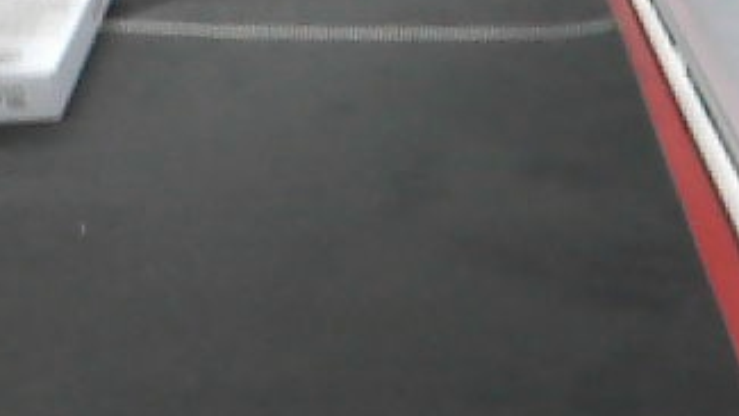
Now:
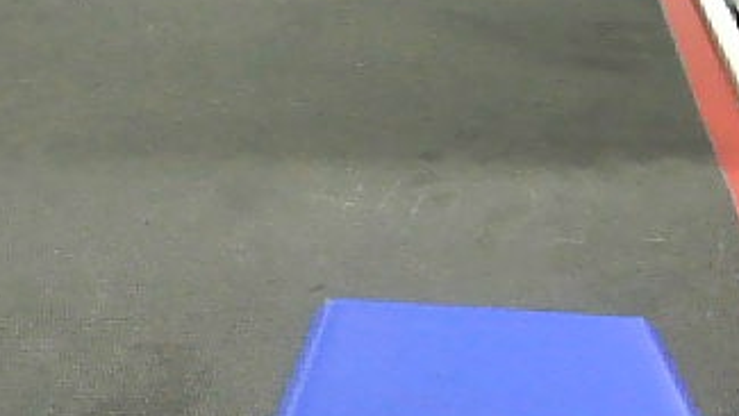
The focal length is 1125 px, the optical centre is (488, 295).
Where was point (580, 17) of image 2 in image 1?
[604, 238]
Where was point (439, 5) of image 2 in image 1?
[454, 229]
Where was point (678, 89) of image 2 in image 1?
[714, 331]
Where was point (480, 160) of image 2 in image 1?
out of view
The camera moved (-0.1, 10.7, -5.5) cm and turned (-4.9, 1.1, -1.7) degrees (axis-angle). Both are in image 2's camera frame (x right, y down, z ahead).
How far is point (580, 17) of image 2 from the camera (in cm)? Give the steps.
Same point in image 1: (604, 238)
Lens distortion: small
Without the rotation = (604, 238) rotated by (4.9, -1.1, 1.7) degrees = (586, 144)
Disparity in y = 144 - 17 = 127 px
Pixels from centre = 144 - 295 = -151 px
Depth = (focal length × move down - pixels from centre × move ahead) / disparity = (1125 × 10.7 - (-151) × (-5.5)) / 127 = (12037.5 - 830.5) / 127 = 11207 / 127 = 88.2 cm
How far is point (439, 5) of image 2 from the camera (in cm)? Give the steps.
Same point in image 1: (454, 229)
Lens distortion: small
Without the rotation = (454, 229) rotated by (4.9, -1.1, 1.7) degrees = (435, 130)
Disparity in y = 130 - 5 = 125 px
Pixels from centre = 130 - 295 = -165 px
Depth = (focal length × move down - pixels from centre × move ahead) / disparity = (1125 × 10.7 - (-165) × (-5.5)) / 125 = (12037.5 - 907.5) / 125 = 11130 / 125 = 89.0 cm
